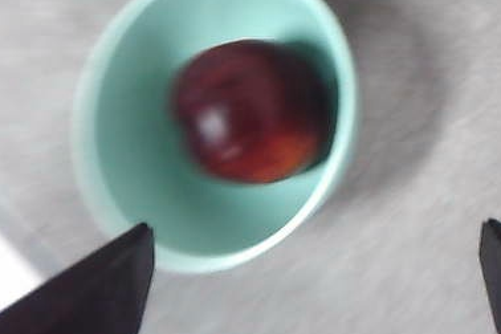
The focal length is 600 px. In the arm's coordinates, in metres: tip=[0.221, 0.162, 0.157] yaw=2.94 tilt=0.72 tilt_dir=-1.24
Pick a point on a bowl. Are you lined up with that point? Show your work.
Bowl: at (127, 179)
Spot straight below the gripper: (450, 243)
Error right in the picture ~ -0.133 m
Error up in the picture ~ 0.025 m
Picture right, in the arm's axes = (cos(yaw), sin(yaw)) = (cos(2.94), sin(2.94)) = (-0.980, 0.200)
Picture up, in the arm's axes = (-sin(yaw), cos(yaw)) = (-0.200, -0.980)
Move = error right * picture right + error up * picture up = -0.133 * (-0.980, 0.200) + 0.025 * (-0.200, -0.980) = (0.125, -0.051) m
Target = tip + move = (0.221, 0.162) + (0.125, -0.051) = (0.346, 0.111) m
Distance to move = sqrt(0.125**2 + (-0.051)**2) = 0.135 m
Lined up (within 0.02 m)? 0.135 >= 0.02, so no
